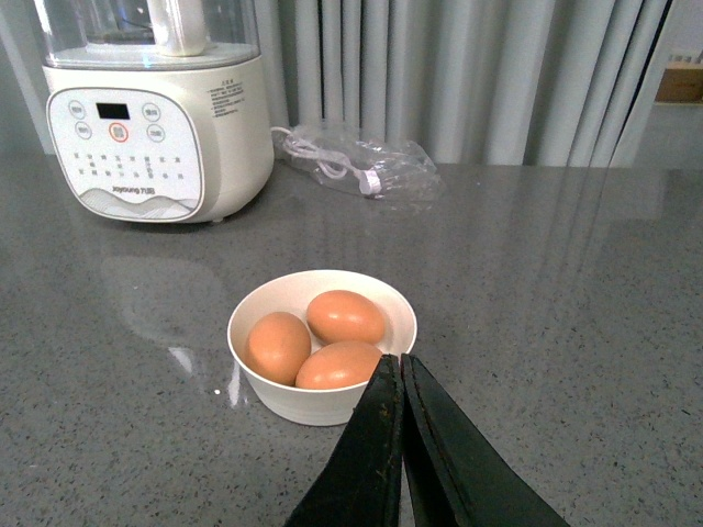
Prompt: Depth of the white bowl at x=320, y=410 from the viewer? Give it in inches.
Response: 9.7 inches

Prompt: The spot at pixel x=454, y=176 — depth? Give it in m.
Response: 0.648 meters

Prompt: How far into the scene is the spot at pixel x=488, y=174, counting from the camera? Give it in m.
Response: 0.657 meters

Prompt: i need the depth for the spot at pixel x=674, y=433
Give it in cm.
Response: 26.6 centimeters

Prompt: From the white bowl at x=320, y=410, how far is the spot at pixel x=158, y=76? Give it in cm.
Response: 33.0 centimeters

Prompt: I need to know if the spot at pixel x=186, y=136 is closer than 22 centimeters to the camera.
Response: no

